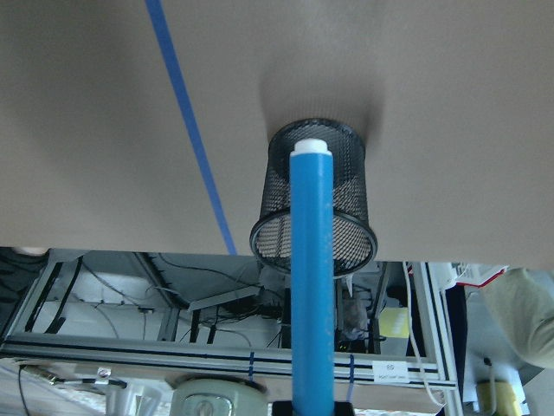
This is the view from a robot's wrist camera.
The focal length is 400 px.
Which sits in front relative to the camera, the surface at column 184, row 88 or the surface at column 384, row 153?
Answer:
the surface at column 184, row 88
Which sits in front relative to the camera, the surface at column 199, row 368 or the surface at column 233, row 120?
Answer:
the surface at column 233, row 120
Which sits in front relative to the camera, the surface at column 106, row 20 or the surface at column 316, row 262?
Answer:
the surface at column 316, row 262
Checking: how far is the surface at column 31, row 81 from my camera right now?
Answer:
298 mm
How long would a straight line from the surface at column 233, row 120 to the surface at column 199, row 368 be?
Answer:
725 mm
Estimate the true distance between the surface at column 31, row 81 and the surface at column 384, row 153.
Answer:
283 mm
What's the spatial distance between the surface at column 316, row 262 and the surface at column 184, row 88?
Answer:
216 mm
